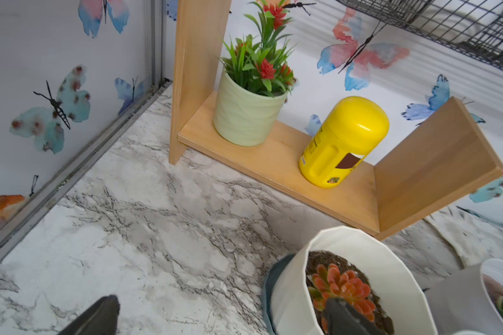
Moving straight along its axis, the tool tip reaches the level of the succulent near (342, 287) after 0.094 m.
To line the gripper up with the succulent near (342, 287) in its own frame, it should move 0.125 m right and 0.103 m down.
